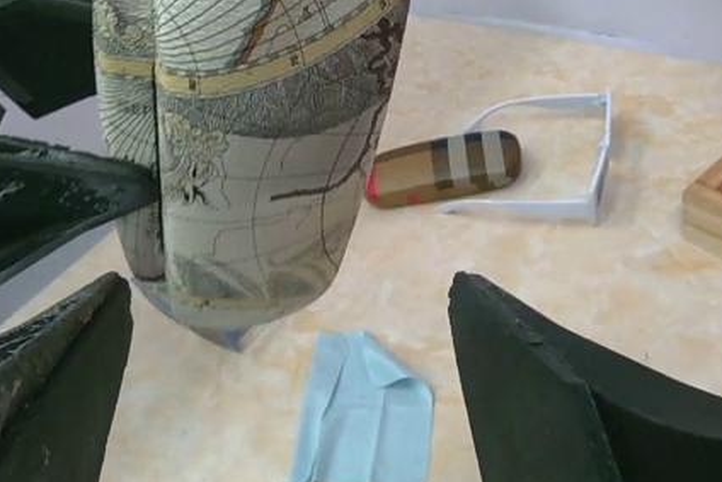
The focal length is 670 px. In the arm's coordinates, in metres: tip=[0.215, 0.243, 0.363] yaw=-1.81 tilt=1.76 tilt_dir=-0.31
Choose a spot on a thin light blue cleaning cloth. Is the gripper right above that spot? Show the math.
Thin light blue cleaning cloth: at (366, 414)
Where the gripper would land: below the picture
Offset right in the picture ≈ -0.065 m
Offset up in the picture ≈ 0.194 m
Picture right, in the arm's axes = (cos(yaw), sin(yaw)) = (cos(-1.81), sin(-1.81)) = (-0.237, -0.972)
Picture up, in the arm's axes = (-sin(yaw), cos(yaw)) = (0.972, -0.237)
Move = offset right × picture right + offset up × picture up = -0.065 × (-0.237, -0.972) + 0.194 × (0.972, -0.237) = (0.204, 0.017) m
New position = tip + move = (0.215, 0.243) + (0.204, 0.017) = (0.419, 0.260) m
Distance to move = √(0.204² + 0.017²) = 0.205 m
Lined up (within 0.02 m)? 0.205 ≥ 0.02, so no
